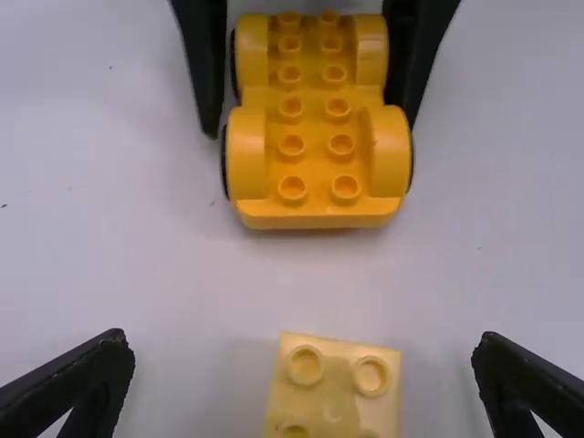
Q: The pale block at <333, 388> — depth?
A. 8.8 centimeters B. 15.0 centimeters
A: A.
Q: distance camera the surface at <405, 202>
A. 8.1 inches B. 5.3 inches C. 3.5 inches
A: B.
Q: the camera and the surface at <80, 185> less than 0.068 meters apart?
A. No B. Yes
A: A.
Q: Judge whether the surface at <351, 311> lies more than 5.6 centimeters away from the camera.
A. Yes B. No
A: A.
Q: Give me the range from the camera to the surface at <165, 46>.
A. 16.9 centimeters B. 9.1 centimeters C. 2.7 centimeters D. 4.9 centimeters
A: A.
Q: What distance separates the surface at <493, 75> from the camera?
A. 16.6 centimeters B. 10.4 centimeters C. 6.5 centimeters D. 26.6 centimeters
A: A.
